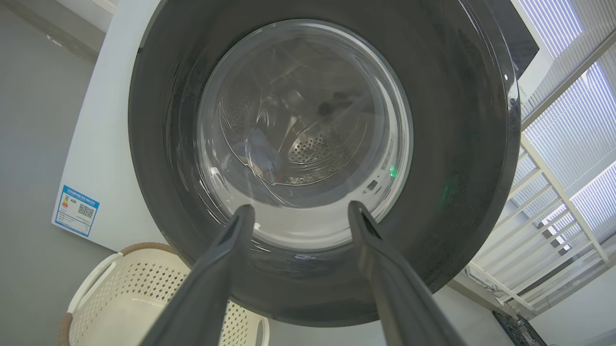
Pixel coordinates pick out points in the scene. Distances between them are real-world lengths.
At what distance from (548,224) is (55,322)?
1956 mm

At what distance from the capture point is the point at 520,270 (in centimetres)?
136.1

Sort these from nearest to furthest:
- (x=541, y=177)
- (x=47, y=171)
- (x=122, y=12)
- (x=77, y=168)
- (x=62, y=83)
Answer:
1. (x=122, y=12)
2. (x=77, y=168)
3. (x=47, y=171)
4. (x=62, y=83)
5. (x=541, y=177)

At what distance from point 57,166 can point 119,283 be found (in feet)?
1.140

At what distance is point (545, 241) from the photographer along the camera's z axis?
1266 millimetres

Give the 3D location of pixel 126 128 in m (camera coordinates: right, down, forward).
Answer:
(-0.280, -0.061, 0.361)

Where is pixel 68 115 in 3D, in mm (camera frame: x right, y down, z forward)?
(-687, -150, 650)

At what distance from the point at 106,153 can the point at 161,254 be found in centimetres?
20.8

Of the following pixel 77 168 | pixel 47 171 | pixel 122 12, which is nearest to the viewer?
pixel 122 12

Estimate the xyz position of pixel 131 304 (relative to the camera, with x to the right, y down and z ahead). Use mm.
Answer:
(-339, 269, 443)

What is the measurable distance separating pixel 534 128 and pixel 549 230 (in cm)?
65.9

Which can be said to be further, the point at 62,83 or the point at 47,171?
the point at 62,83

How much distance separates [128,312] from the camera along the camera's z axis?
0.430m

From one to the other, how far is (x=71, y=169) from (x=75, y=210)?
95 millimetres

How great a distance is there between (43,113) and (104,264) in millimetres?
575

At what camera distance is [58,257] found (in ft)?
1.396

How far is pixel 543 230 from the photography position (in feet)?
4.048

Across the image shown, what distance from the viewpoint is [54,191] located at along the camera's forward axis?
49.1 centimetres

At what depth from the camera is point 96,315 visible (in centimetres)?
38.2

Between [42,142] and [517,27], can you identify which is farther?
[42,142]

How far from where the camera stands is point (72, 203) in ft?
1.394

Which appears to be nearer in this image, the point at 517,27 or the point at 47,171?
the point at 517,27

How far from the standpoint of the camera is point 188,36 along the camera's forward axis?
0.896 feet
